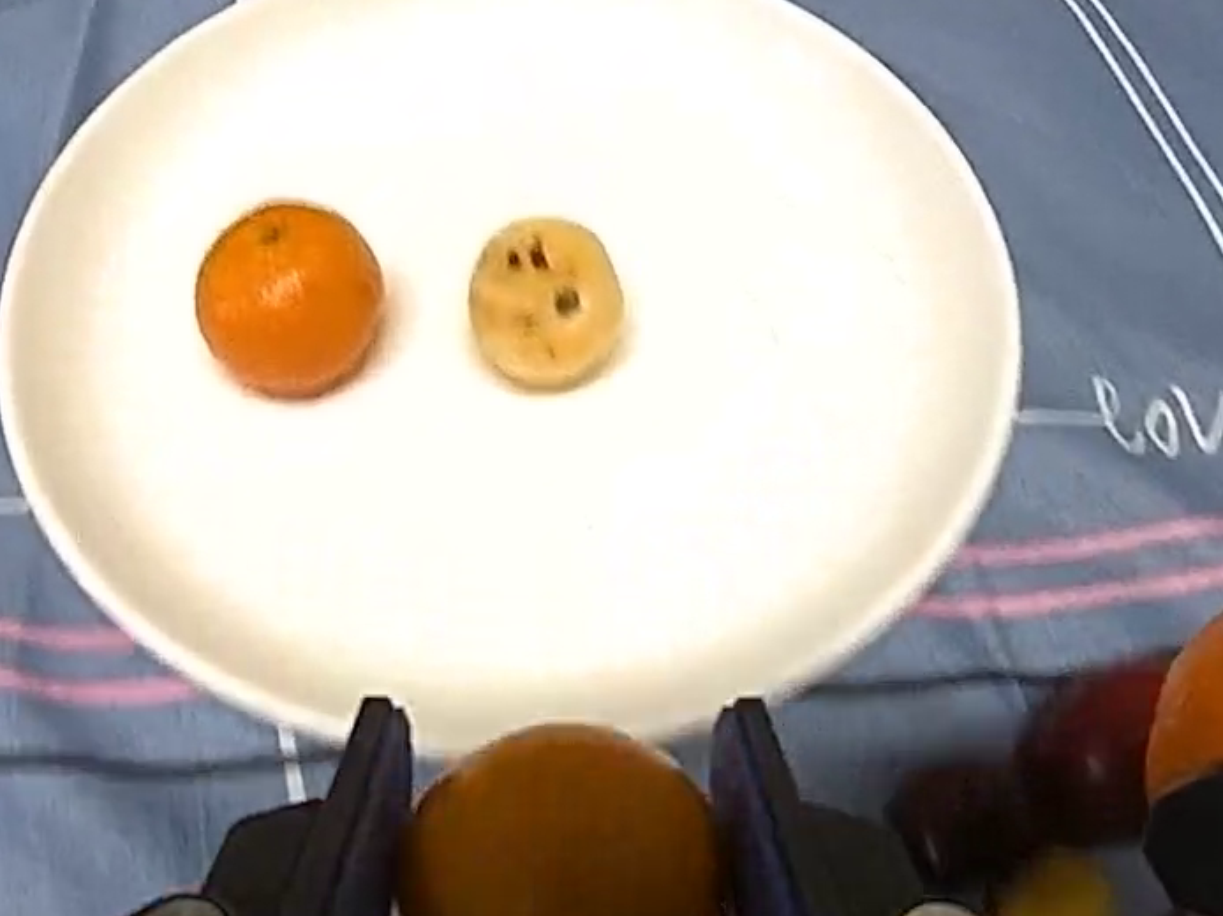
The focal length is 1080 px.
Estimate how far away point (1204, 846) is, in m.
0.090
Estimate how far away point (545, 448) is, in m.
0.258
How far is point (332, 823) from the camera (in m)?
0.094
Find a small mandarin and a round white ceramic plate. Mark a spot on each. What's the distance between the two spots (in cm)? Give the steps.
Small mandarin: pixel (288, 295), depth ~ 23.8 cm
Round white ceramic plate: pixel (733, 566), depth ~ 24.3 cm
Offset in the image plane ~ 11.8 cm
Depth offset = 24.3 - 23.8 = 0.5 cm
Distance = sqrt(offset in the image plane**2 + depth offset**2) = sqrt(11.8**2 + 0.5**2) = 11.8 cm
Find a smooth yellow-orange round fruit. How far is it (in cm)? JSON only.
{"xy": [564, 892], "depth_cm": 9.5}
